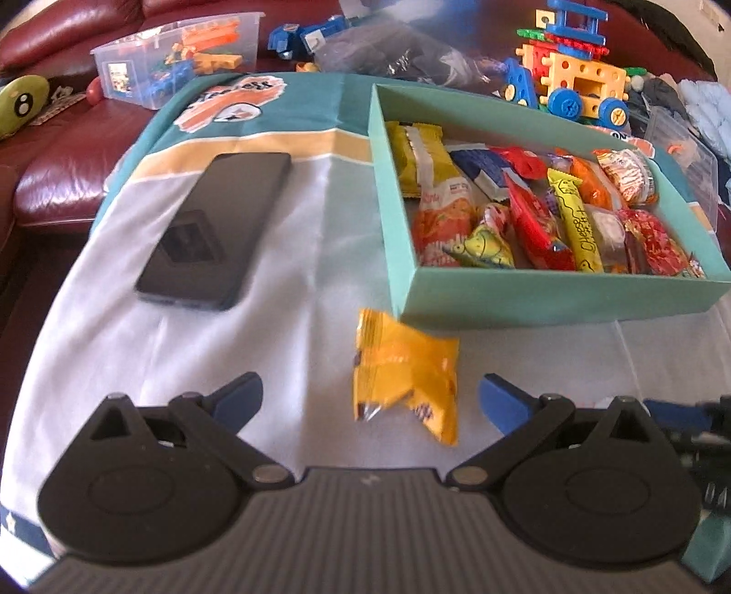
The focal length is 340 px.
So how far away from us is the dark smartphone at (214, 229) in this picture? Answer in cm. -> 22.0 cm
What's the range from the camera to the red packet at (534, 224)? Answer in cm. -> 19.8 cm
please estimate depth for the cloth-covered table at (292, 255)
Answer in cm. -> 21.6 cm
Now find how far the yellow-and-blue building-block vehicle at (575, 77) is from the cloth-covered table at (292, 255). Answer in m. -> 0.621 m
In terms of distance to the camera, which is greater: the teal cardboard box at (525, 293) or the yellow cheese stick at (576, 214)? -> the yellow cheese stick
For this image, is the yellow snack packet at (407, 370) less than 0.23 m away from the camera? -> yes
